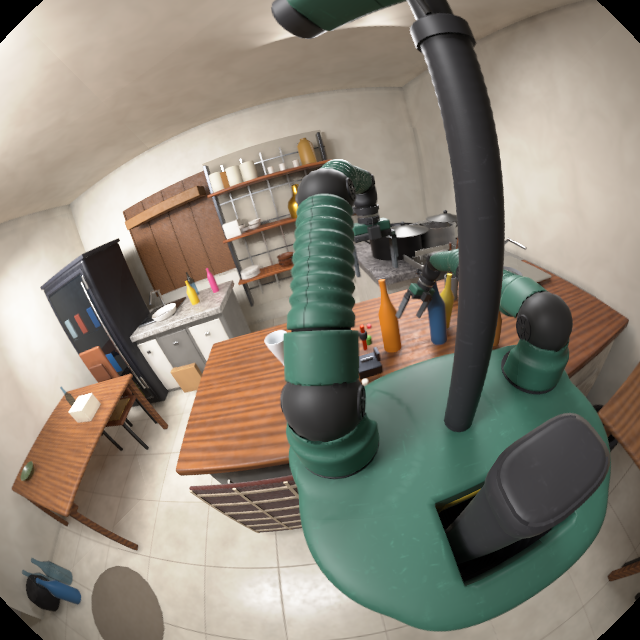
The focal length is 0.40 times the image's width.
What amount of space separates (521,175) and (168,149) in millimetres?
4017

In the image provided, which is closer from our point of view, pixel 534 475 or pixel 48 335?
pixel 534 475

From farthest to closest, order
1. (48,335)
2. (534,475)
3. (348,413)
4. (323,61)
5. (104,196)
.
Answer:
(104,196) > (48,335) > (323,61) > (348,413) > (534,475)

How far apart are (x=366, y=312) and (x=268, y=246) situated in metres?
2.111

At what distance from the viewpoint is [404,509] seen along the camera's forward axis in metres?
0.255

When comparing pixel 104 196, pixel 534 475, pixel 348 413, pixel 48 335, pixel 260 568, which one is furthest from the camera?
pixel 104 196

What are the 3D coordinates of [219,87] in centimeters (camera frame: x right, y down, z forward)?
(-96.5, -223.2, 158.3)

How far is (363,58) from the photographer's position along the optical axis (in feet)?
5.054

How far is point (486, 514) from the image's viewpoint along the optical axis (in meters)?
0.157

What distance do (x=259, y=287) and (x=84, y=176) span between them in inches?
119.69

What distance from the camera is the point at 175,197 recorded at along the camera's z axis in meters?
2.498

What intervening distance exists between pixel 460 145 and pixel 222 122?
3567mm

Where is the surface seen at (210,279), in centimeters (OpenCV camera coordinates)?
(-122.3, -45.2, 264.4)

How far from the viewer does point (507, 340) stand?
1037mm

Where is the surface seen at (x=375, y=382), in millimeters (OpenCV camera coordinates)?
(108, 122, 479)

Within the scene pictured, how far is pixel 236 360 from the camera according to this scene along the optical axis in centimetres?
146.5

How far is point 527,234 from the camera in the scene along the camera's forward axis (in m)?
1.673

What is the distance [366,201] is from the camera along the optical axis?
617 mm

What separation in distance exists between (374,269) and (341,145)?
194.0 centimetres

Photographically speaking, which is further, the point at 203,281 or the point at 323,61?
the point at 203,281

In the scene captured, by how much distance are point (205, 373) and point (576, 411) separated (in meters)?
1.631

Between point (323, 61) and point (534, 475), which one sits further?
point (323, 61)

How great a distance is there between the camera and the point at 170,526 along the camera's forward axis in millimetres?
1300
